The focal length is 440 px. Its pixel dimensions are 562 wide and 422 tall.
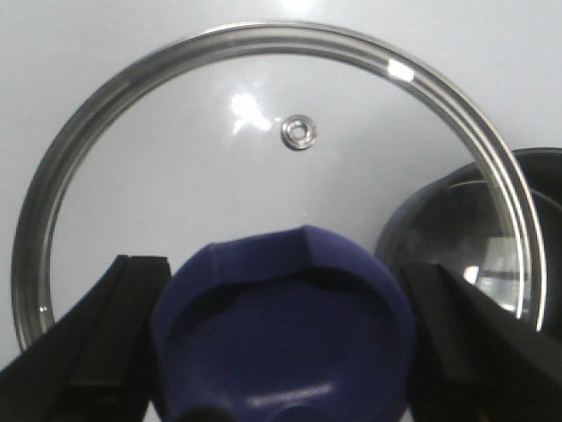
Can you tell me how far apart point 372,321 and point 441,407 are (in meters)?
0.02

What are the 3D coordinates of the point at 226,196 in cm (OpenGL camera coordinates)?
(-4.1, 1.1, -33.0)

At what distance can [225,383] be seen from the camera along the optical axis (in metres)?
0.09

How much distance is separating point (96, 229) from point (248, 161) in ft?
0.39

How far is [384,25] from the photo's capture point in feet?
1.01

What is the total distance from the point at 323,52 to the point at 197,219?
0.20m

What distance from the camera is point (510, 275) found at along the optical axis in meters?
0.18

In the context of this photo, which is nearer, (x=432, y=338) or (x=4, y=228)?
(x=432, y=338)

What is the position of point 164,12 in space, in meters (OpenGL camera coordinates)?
(-0.087, 0.148, -0.324)

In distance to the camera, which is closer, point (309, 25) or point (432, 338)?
point (432, 338)

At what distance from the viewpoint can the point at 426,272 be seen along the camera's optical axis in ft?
0.35

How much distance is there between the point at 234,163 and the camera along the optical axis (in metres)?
0.33

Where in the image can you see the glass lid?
(264, 147)

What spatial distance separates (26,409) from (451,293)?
8.2 cm

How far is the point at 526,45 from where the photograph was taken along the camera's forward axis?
11.61 inches

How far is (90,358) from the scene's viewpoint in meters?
0.08

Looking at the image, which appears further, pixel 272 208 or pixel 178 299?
pixel 272 208

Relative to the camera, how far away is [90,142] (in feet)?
0.50
